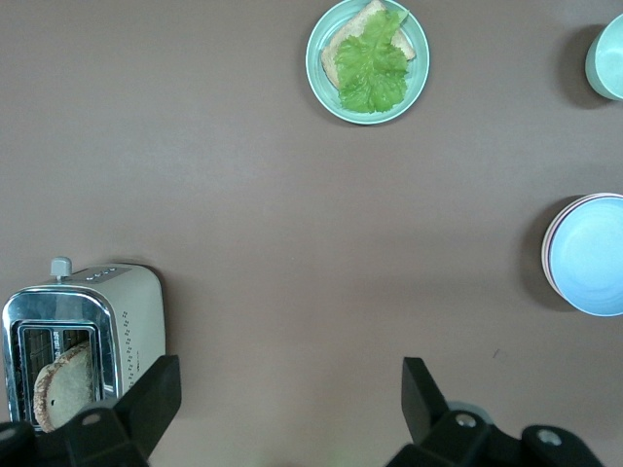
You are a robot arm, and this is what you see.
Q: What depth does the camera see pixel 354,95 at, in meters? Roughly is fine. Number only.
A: 0.61
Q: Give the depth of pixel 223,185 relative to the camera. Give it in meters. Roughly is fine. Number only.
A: 0.65
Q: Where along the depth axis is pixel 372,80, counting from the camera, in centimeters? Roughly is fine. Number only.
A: 60
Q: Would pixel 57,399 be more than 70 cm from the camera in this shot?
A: no
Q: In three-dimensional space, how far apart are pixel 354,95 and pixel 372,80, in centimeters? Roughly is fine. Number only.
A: 4
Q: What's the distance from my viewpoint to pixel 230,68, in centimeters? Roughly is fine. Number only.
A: 63
